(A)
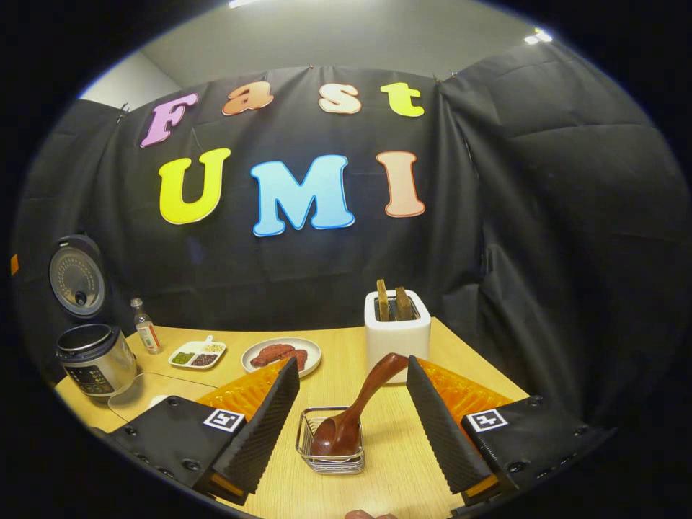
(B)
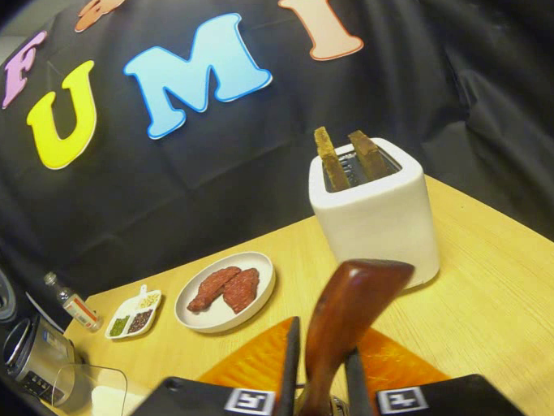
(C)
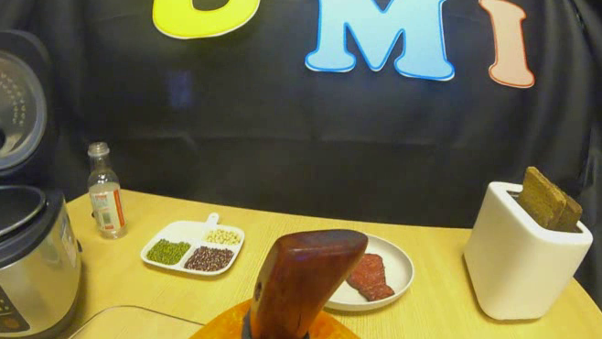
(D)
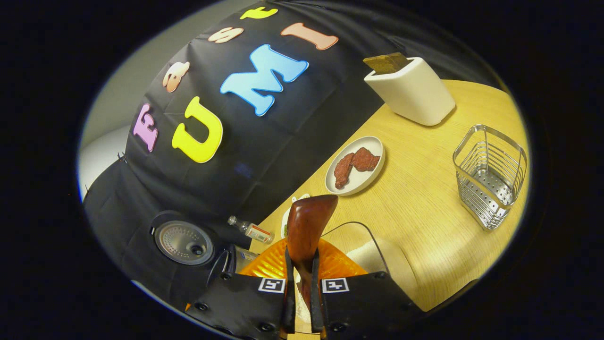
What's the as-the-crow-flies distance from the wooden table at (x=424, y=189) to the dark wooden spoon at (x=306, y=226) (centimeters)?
26.2cm.

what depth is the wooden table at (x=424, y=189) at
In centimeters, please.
21.7cm.

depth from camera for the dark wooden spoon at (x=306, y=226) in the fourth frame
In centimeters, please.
8.9cm.

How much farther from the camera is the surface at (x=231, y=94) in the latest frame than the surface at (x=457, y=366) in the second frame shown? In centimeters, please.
39.0cm.

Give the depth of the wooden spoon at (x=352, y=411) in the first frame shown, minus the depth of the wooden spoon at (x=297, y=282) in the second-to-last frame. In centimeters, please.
12.8cm.

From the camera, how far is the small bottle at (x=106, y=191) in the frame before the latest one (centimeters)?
44.1cm.

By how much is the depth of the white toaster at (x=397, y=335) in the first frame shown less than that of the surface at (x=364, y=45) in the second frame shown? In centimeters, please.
18.9cm.

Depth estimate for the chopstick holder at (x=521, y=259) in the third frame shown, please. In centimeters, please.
26.9cm.

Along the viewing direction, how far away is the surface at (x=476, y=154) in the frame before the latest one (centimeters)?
67.0cm.

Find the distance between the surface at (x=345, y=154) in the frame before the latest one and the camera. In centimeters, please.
68.3cm.

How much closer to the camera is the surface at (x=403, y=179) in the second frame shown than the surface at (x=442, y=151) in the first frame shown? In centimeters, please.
58.4cm.

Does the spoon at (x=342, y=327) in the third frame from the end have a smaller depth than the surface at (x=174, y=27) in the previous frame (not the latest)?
Yes.

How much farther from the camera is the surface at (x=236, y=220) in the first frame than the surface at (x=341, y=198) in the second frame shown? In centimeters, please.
49.7cm.

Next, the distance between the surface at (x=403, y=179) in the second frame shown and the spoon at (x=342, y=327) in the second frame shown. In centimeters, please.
18.3cm.

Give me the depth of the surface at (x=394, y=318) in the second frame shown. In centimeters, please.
25.4cm.

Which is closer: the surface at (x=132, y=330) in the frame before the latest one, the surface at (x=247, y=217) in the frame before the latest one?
The surface at (x=132, y=330) in the frame before the latest one.

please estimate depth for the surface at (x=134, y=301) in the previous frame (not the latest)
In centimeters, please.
31.9cm.

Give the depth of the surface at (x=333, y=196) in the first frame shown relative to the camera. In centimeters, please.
78.1cm.

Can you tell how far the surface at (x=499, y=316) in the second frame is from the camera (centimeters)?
17.4cm.

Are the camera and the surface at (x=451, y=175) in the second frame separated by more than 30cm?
Yes.

